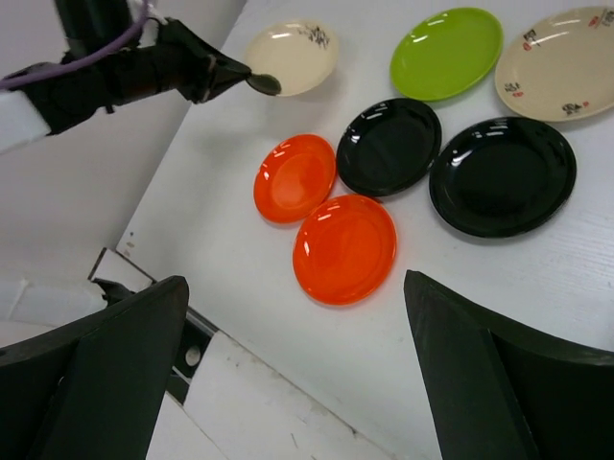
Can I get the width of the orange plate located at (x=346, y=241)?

The orange plate located at (x=346, y=241): about 14.9 cm.

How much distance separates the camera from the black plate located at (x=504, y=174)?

Looks like 42.8 cm.

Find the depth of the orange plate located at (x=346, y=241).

Close to 50.8 cm.

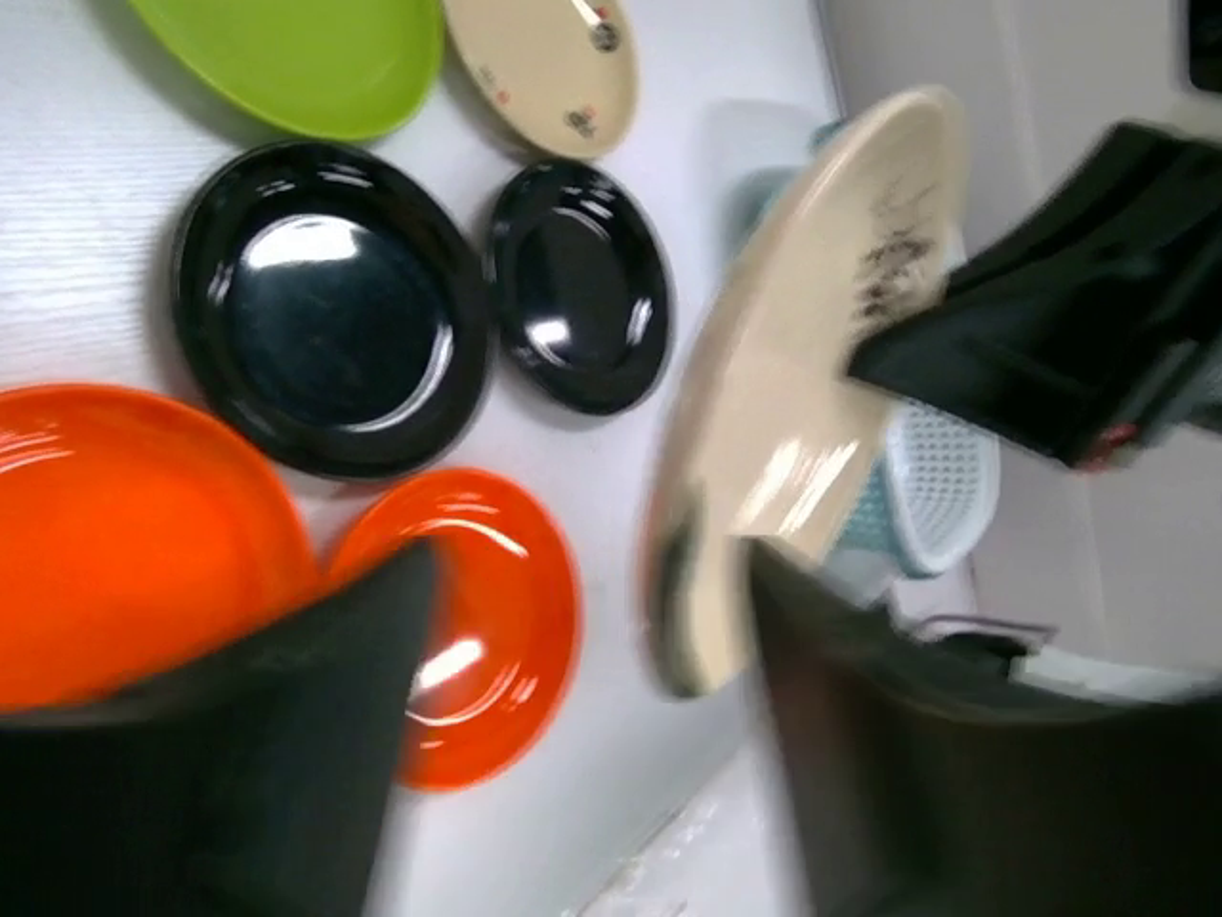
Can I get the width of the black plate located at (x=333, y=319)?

The black plate located at (x=333, y=319): about 14.6 cm.

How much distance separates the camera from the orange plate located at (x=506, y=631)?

Looks like 38.8 cm.

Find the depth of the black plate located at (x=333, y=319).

Close to 33.3 cm.

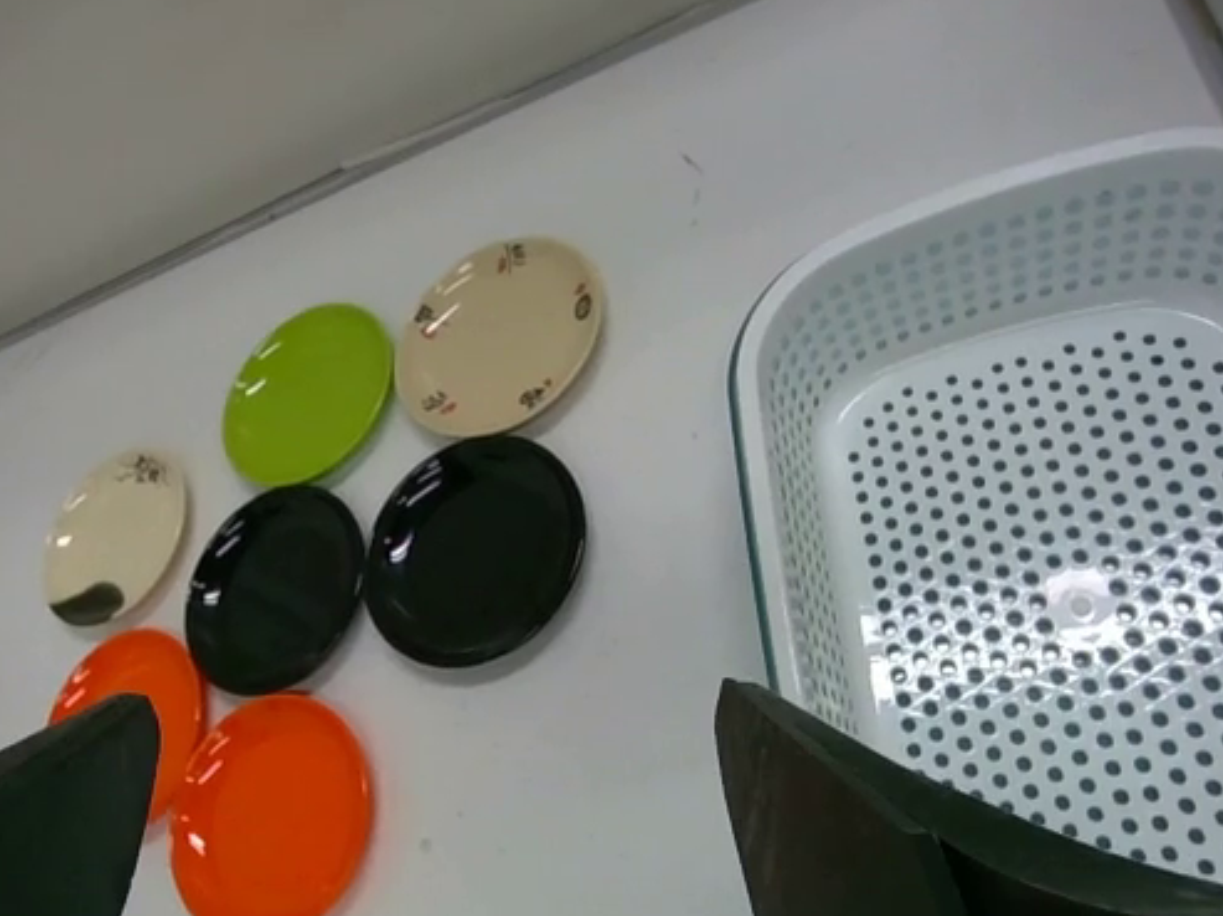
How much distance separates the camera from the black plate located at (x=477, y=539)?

Looks like 59.7 cm.

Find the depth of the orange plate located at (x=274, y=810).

Close to 59.9 cm.

